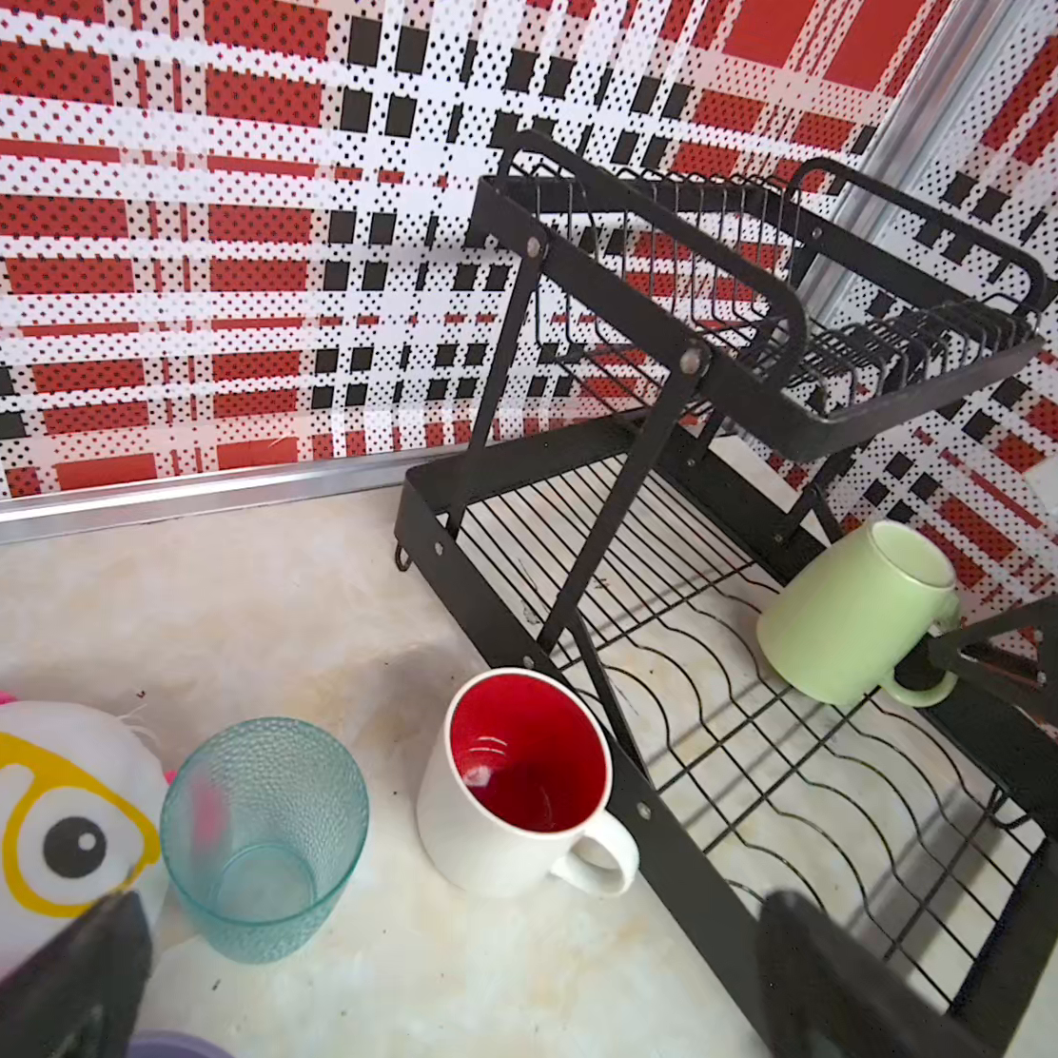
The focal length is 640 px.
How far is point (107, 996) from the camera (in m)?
0.087
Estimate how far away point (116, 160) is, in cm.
35.9
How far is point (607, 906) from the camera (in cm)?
35.0
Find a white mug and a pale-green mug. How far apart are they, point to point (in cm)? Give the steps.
White mug: at (515, 791), depth ~ 37.1 cm
Pale-green mug: at (857, 608), depth ~ 41.3 cm
Difference in the image plane ~ 24.5 cm
Depth difference = 41.3 - 37.1 = 4.2 cm
Total distance = sqrt(difference in the image plane**2 + depth difference**2) = sqrt(24.5**2 + 4.2**2) = 24.9 cm
